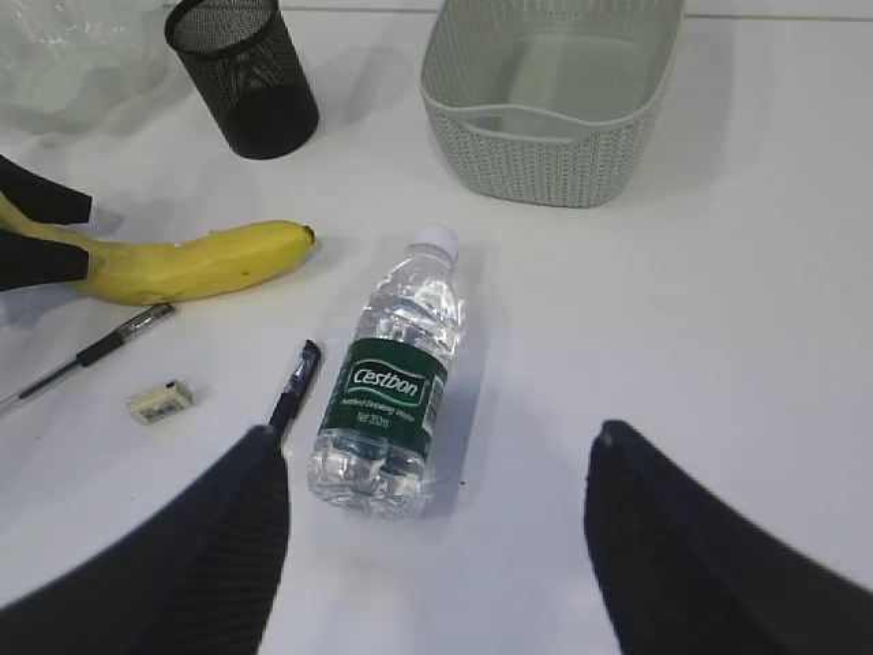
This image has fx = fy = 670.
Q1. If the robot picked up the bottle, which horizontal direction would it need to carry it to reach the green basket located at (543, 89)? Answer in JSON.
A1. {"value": "right"}

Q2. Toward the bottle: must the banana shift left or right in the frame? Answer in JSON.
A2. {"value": "right"}

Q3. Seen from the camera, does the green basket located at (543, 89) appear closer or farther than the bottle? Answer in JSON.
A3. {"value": "farther"}

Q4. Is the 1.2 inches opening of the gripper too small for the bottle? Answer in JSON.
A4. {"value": true}

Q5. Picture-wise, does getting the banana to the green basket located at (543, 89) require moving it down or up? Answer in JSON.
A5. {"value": "up"}

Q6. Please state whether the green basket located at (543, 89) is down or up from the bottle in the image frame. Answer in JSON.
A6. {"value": "up"}

